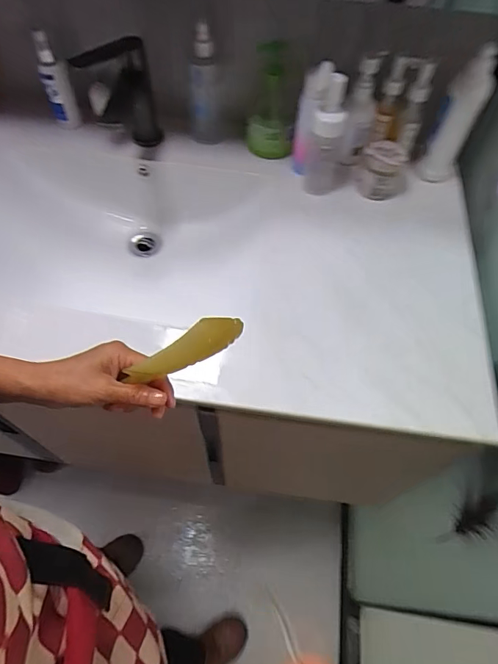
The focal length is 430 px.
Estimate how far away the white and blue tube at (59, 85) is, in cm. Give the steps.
Edge pixels: (42, 29), (69, 127)
Physical span ≈ 16.9 cm
Span in the image = √((69 - 42)² + (127 - 29)²) = 102 px
Depth = focal length · physical span / span in the image = 430 · 16.9 / 102 = 71.2 cm
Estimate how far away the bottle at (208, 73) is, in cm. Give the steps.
Edge pixels: (200, 18), (207, 143)
Physical span ≈ 20.5 cm
Span in the image = √((207 - 200)² + (143 - 18)²) = 125 px
Depth = focal length · physical span / span in the image = 430 · 20.5 / 125 = 70.5 cm
